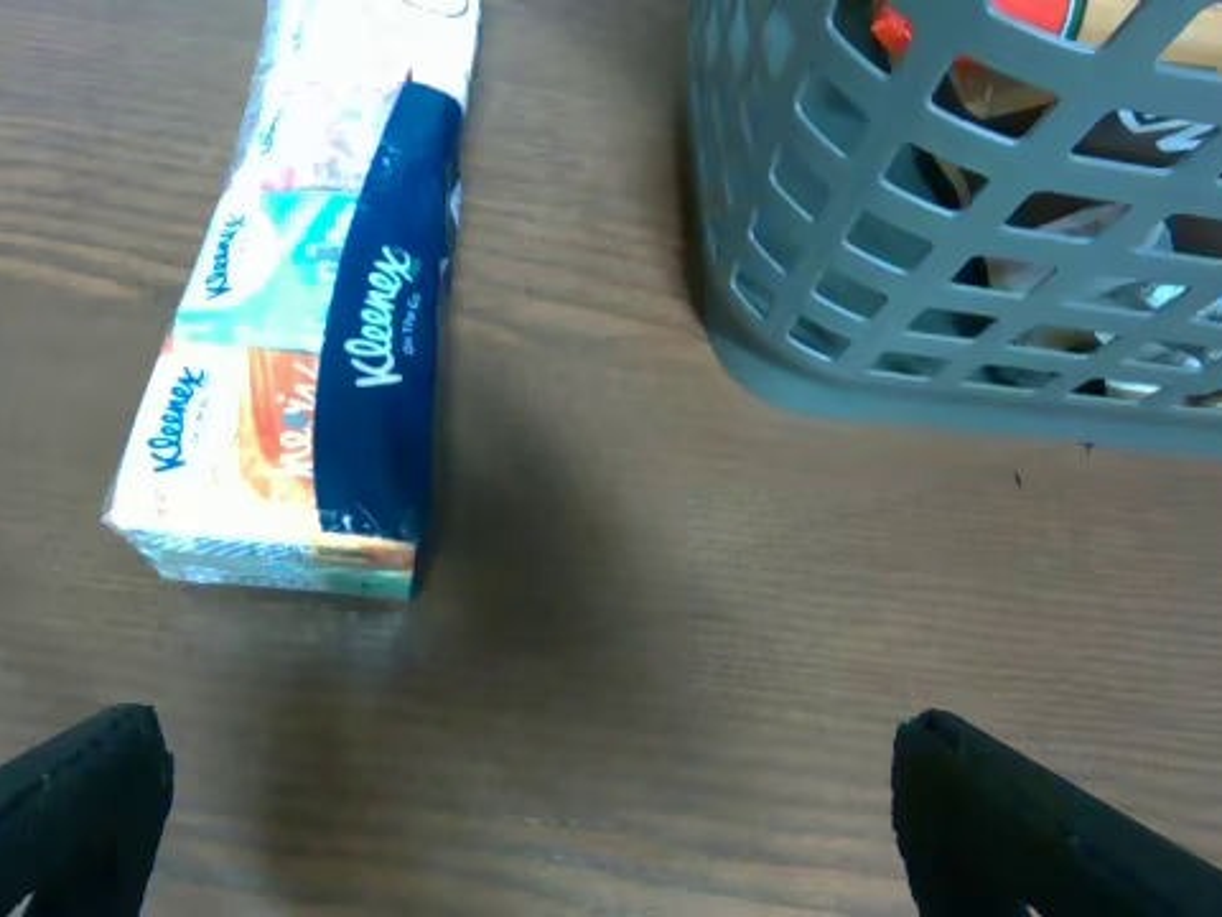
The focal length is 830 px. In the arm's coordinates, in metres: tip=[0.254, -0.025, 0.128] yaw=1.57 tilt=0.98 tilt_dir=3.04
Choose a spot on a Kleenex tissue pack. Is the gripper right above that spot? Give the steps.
Kleenex tissue pack: at (324, 360)
Going straight down, the gripper lands at: (444, 850)
Offset right in the picture ≈ -0.041 m
Offset up in the picture ≈ 0.111 m
Picture right, in the arm's axes = (cos(yaw), sin(yaw)) = (cos(1.57), sin(1.57)) = (0.001, 1.000)
Picture up, in the arm's axes = (-sin(yaw), cos(yaw)) = (-1.000, 0.001)
Move = offset right · picture right + offset up · picture up = -0.041 · (0.001, 1.000) + 0.111 · (-1.000, 0.001) = (-0.111, -0.041) m
Goal = tip + move = (0.254, -0.025) + (-0.111, -0.041) = (0.143, -0.066) m
Distance to move = √((-0.111)² + (-0.041)²) = 0.118 m
Lined up (within 0.02 m)? 0.118 ≥ 0.02, so no
